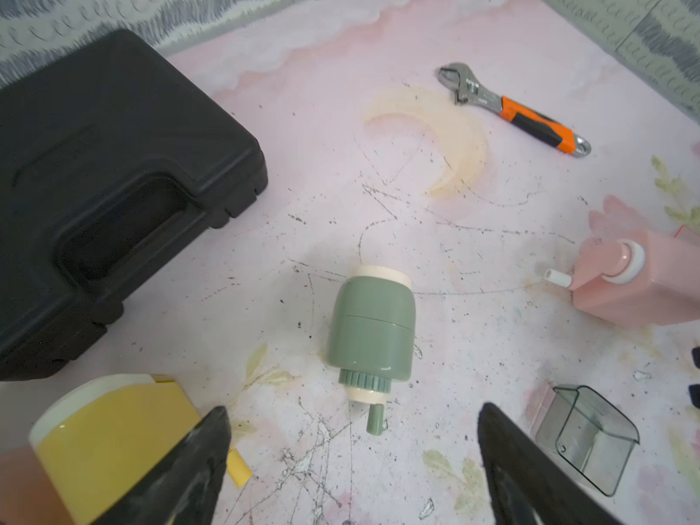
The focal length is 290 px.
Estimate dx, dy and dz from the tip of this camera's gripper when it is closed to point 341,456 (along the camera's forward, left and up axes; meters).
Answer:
(0.135, 0.008, -0.092)

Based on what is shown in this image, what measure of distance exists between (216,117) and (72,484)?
236mm

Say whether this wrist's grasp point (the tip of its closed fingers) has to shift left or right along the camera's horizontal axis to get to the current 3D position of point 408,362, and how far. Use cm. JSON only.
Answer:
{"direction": "right", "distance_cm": 3.5}

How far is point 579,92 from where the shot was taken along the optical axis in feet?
1.284

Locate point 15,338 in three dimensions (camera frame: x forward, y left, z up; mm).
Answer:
(183, 203, -43)

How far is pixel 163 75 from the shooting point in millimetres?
253

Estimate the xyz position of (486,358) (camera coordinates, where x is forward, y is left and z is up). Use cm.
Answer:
(26.6, -12.3, -8.1)

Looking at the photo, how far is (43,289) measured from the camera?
0.623 feet

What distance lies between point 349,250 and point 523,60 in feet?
1.218

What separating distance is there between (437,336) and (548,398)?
4.24 inches

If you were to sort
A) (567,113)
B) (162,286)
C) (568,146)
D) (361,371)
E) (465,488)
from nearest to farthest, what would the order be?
(361,371)
(465,488)
(162,286)
(568,146)
(567,113)

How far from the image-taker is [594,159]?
0.355 m

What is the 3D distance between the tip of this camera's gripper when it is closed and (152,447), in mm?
136

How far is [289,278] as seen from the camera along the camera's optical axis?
0.895ft

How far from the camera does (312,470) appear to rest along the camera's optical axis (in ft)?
0.745

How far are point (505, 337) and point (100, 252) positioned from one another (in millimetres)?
348

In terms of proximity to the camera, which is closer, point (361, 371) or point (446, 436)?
point (361, 371)

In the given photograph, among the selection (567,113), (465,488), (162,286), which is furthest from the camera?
(567,113)

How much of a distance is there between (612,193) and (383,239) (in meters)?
0.286

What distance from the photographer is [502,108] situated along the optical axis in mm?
353

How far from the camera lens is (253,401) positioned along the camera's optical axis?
238mm

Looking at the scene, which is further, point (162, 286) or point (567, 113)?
point (567, 113)

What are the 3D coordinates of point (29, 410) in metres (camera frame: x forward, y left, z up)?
(0.223, 0.237, -0.102)

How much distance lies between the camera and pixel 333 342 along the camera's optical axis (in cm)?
18.9

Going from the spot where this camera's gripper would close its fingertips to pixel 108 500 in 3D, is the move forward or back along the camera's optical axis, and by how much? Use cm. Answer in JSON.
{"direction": "forward", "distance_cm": 4.9}

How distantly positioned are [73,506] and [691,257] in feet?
1.395

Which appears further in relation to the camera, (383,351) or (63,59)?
(63,59)
